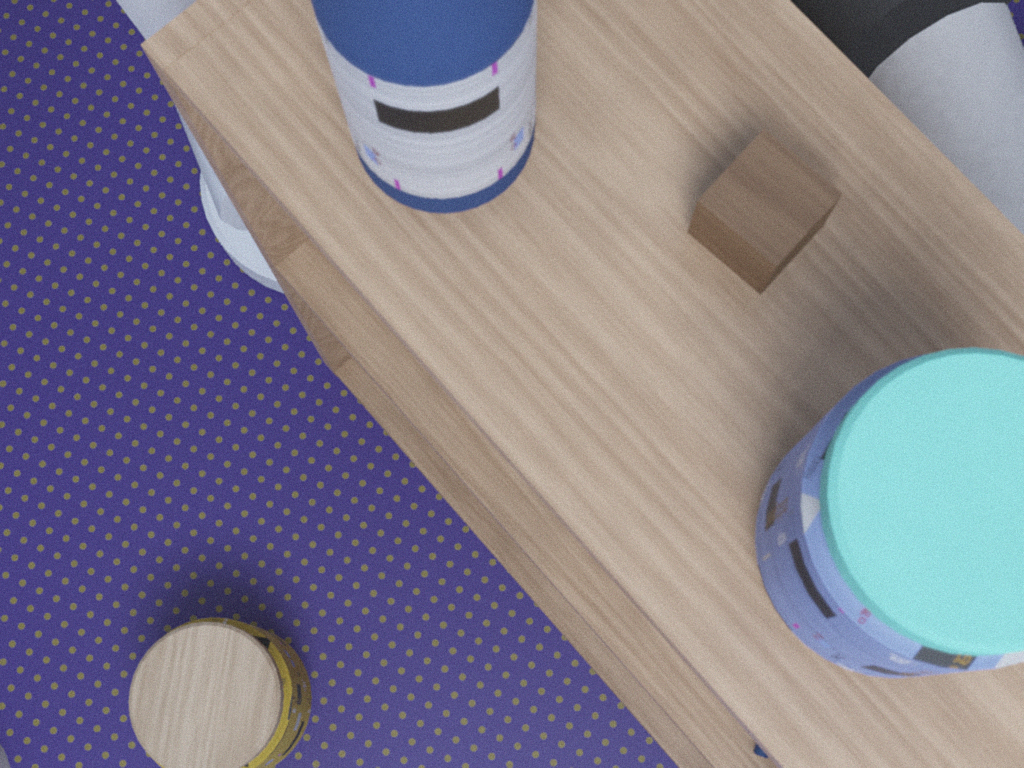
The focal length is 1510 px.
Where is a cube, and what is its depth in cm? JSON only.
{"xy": [762, 211], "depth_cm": 45.4}
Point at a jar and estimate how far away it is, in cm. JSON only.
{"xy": [906, 520], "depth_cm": 35.9}
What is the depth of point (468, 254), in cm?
48.5
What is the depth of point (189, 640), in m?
0.814
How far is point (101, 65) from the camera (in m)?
0.995
